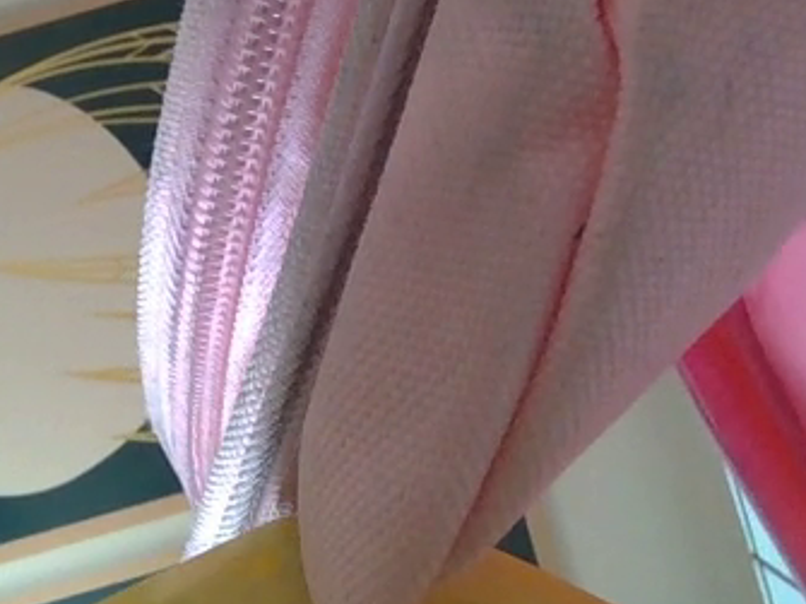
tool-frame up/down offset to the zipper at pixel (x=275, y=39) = Up 4 centimeters.
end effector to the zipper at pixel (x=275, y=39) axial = 4 centimeters.
